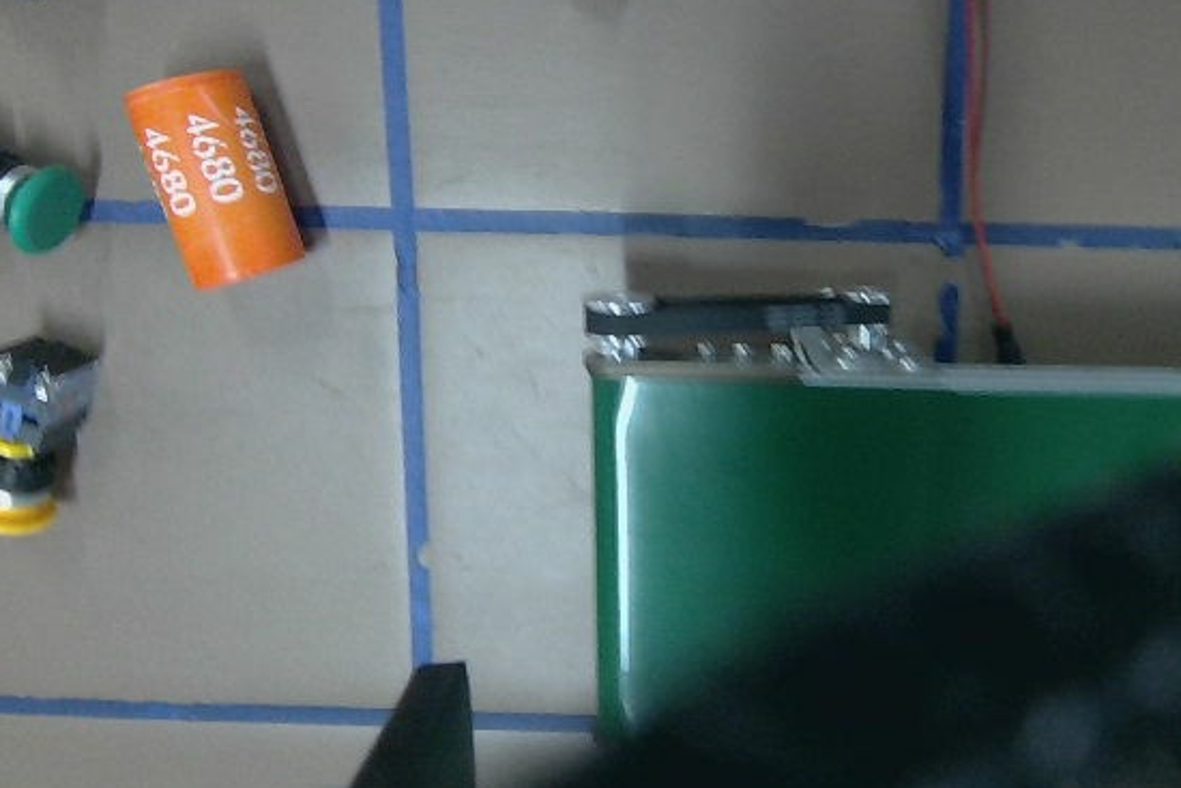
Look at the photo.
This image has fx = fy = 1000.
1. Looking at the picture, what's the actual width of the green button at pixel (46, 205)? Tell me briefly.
3.5 centimeters wide.
